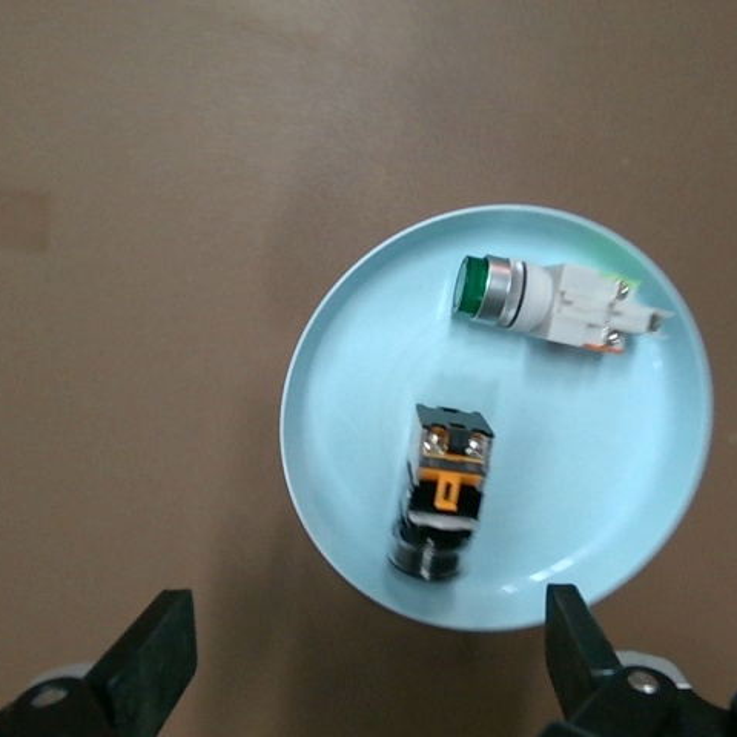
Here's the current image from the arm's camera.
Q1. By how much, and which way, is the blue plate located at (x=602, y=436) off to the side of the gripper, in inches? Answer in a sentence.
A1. Centering the tool tip on the blue plate located at (x=602, y=436) calls for a sideways translation of 3.8 inches to the right.

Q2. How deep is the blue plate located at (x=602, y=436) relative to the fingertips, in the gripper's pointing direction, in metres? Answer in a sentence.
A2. Measured along the approach axis, the fingertips are short of the blue plate located at (x=602, y=436) by 0.107 metres.

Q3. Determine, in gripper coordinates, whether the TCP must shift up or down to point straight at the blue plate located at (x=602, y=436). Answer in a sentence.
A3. In the gripper's frame, the vertical direction toward the blue plate located at (x=602, y=436) is up.

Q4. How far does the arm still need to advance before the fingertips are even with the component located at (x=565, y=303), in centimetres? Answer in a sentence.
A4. To be level with the component located at (x=565, y=303), the gripper must still advance 6.6 centimetres.

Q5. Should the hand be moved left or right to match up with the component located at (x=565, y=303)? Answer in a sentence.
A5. The component located at (x=565, y=303) lies to the gripper's right.

